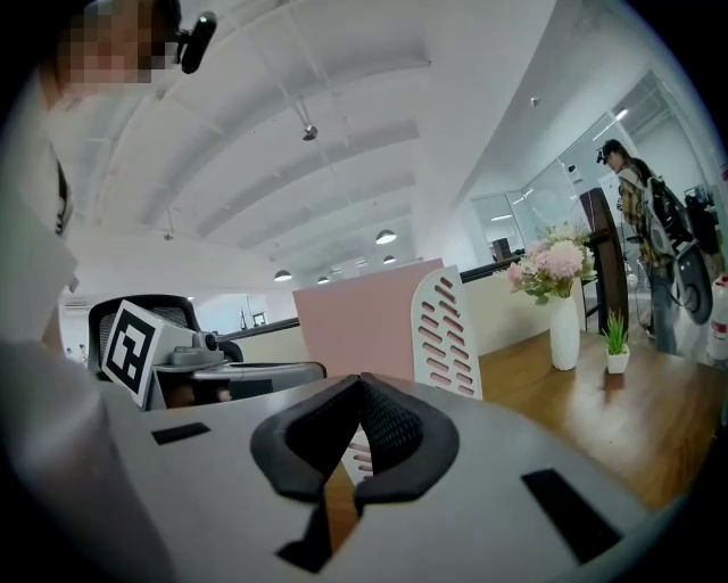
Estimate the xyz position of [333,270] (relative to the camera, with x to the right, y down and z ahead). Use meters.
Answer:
(-1.050, -0.688, 6.162)

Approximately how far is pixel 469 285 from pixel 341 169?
3510 millimetres

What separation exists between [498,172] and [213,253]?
23.069 ft

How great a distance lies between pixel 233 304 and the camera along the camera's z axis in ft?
16.260

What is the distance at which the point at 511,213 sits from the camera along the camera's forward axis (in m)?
2.737

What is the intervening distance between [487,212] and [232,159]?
15.430 feet

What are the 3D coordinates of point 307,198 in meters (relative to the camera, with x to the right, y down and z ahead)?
(-1.259, -2.075, 3.572)

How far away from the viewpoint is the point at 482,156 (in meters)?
1.351

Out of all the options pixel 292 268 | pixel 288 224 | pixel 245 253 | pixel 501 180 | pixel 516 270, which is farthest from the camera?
pixel 292 268

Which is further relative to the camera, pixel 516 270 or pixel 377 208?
pixel 377 208

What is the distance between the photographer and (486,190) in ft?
8.648

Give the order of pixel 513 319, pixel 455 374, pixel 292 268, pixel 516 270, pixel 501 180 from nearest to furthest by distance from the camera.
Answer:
pixel 455 374 → pixel 516 270 → pixel 513 319 → pixel 501 180 → pixel 292 268

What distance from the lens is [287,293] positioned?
18.843ft

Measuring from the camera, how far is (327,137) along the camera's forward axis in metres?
2.215

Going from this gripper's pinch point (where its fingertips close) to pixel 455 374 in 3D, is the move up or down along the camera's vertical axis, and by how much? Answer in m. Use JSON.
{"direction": "down", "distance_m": 0.080}

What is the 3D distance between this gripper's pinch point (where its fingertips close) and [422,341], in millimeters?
154

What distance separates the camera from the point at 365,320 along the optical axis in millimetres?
225

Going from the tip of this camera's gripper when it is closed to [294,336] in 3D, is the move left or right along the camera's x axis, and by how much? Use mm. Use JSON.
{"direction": "left", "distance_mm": 275}

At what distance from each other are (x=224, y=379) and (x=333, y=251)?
6.119 metres

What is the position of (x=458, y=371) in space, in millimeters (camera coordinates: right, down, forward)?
(153, 131, 237)

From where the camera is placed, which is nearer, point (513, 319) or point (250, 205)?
point (513, 319)

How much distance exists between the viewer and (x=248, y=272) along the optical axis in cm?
486.9

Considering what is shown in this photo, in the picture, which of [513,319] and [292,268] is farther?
[292,268]

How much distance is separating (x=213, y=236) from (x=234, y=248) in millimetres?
908

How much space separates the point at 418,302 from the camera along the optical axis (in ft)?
0.771

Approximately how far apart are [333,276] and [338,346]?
603.6 centimetres

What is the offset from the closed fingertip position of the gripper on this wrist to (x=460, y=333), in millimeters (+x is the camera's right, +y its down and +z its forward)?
(159, 15, 137)
